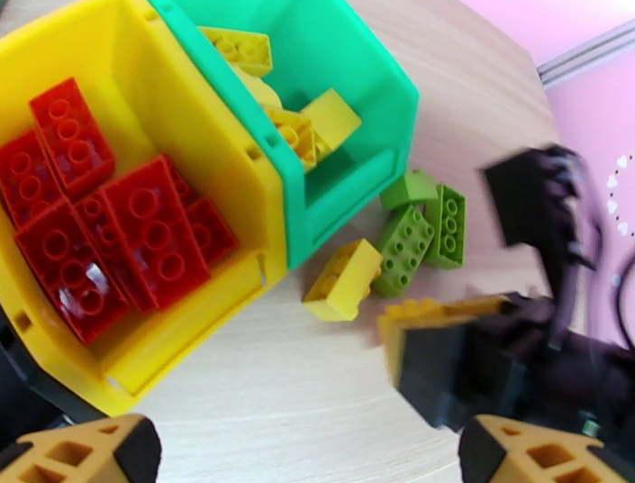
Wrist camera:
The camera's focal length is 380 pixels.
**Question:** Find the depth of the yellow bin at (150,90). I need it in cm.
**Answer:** 17.2 centimeters

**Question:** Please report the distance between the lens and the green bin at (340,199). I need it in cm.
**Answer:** 21.6 centimeters

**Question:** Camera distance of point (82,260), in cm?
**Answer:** 14.9 centimeters

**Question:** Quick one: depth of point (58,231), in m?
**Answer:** 0.137 meters

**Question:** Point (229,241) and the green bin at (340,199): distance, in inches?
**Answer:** 2.6 inches

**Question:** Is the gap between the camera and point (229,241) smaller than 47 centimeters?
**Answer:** Yep

